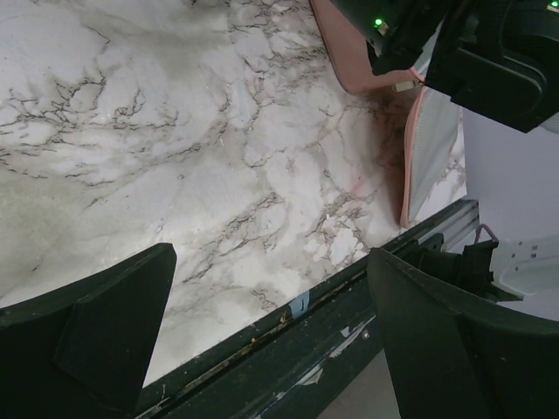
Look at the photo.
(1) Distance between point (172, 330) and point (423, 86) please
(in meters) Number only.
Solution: 0.362
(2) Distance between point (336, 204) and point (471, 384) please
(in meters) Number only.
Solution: 0.352
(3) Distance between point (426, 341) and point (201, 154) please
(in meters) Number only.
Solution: 0.236
